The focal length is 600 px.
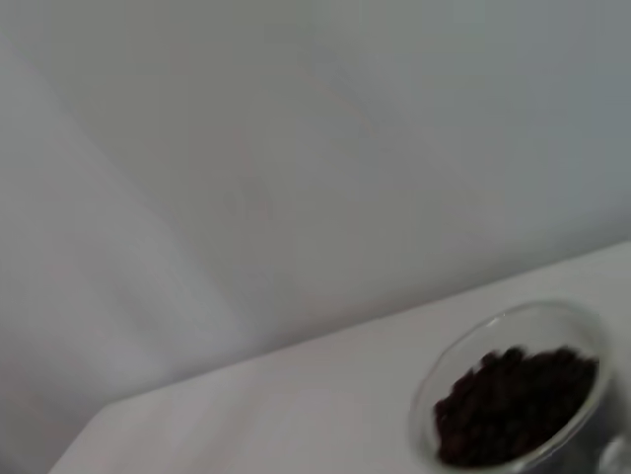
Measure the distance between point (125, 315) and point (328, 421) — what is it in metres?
0.300

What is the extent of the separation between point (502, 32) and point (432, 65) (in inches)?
1.79

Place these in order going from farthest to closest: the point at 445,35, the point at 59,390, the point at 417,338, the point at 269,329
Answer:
the point at 59,390
the point at 269,329
the point at 417,338
the point at 445,35

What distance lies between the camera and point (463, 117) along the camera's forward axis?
39.4 cm

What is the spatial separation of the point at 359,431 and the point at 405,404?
3.9cm

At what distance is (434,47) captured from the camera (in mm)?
369

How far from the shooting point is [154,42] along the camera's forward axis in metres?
0.429

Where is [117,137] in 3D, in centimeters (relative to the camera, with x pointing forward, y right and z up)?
(49.8, -16.9, 8.3)

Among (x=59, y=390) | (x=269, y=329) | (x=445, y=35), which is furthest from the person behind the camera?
(x=59, y=390)

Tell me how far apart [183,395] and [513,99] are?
481 millimetres

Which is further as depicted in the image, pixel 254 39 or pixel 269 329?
pixel 269 329

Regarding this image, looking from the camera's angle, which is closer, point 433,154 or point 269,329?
point 433,154

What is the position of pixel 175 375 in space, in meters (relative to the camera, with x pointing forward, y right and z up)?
(0.703, -0.171, -0.161)

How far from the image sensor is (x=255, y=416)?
53.4cm

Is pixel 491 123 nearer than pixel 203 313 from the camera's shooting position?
Yes

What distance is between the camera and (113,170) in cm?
52.3

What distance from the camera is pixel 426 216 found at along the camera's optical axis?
455 millimetres

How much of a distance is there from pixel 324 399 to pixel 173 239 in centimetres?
20.5

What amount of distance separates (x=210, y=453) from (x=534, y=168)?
1.186 ft

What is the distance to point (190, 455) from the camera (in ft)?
1.806

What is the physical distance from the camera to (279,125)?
44.3cm

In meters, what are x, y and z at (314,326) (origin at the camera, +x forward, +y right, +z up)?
(0.577, -0.008, -0.085)

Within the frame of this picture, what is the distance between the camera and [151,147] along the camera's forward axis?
49.4cm
